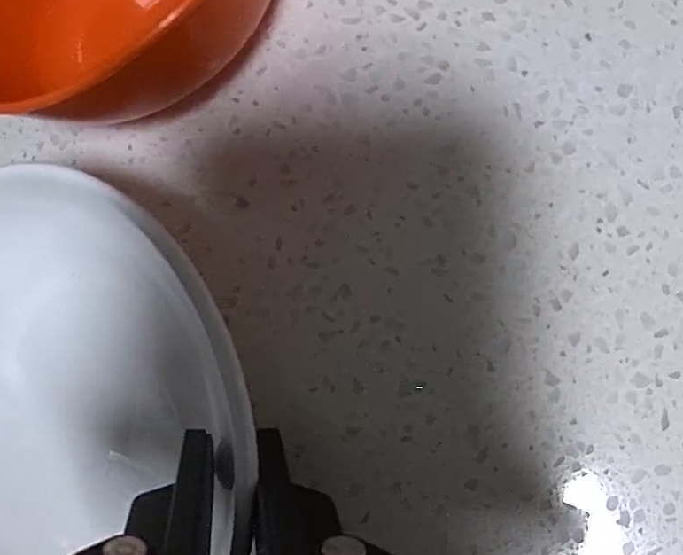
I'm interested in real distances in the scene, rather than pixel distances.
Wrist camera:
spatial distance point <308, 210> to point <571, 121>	7.3 centimetres
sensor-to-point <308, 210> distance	13.9 centimetres
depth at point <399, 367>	12.8 centimetres
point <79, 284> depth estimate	14.3 centimetres
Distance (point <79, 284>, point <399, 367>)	9.2 centimetres
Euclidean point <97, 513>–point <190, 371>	5.7 centimetres
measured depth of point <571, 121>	12.6 centimetres
